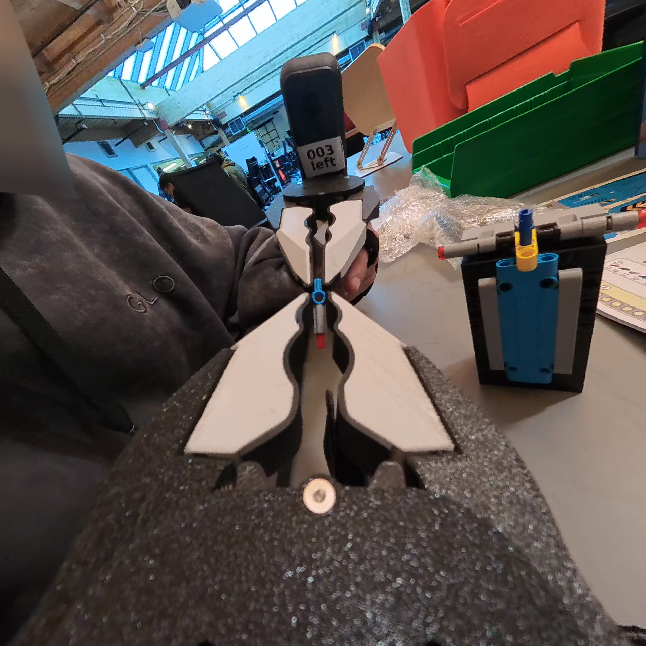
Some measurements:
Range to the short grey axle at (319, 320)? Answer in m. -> 0.141 m.
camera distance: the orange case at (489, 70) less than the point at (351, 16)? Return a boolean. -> True
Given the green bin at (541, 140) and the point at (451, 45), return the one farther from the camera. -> The point at (451, 45).
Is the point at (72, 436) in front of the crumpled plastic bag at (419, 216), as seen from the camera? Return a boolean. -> True
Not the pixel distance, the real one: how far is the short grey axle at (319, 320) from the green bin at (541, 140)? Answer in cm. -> 43.8 cm.
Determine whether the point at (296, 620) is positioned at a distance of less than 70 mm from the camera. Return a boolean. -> True
